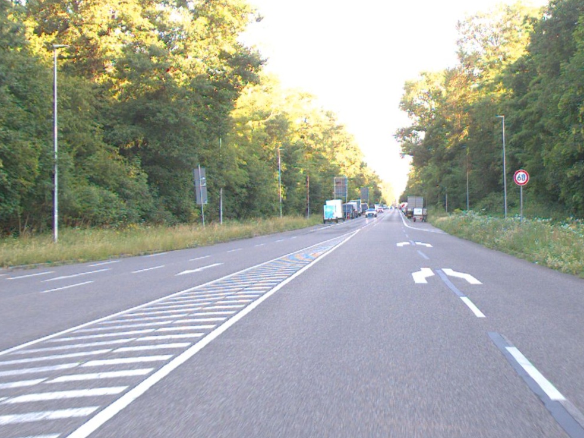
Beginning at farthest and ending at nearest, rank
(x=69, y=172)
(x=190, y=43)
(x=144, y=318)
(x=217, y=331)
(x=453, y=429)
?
(x=190, y=43), (x=69, y=172), (x=144, y=318), (x=217, y=331), (x=453, y=429)

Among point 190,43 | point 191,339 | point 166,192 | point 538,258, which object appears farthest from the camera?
point 166,192

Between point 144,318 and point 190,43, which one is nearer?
point 144,318

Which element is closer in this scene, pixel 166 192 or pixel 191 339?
pixel 191 339

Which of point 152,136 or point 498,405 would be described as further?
point 152,136

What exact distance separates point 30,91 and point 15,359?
114 ft

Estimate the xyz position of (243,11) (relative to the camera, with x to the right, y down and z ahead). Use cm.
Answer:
(-301, -1232, 6023)

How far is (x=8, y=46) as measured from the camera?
3618 cm

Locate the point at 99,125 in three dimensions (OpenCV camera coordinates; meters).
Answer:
(-11.68, -5.45, 60.41)

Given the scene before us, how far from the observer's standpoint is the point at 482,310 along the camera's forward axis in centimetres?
1503

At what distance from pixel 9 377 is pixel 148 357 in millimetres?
1458

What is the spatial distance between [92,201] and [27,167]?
817cm

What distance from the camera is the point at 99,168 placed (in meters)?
57.0

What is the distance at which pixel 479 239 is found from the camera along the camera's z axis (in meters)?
44.0

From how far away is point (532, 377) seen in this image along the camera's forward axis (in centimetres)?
907

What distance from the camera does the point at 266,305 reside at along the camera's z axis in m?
16.1

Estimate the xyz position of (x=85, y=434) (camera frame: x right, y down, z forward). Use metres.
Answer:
(-1.43, 1.43, 6.96)

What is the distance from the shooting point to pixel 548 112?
161 feet

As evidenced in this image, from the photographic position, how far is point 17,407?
7.99 m

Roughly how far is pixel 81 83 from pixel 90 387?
4946 cm

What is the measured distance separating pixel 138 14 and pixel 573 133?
99.1ft

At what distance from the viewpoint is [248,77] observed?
62.5 metres

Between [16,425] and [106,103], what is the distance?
182ft
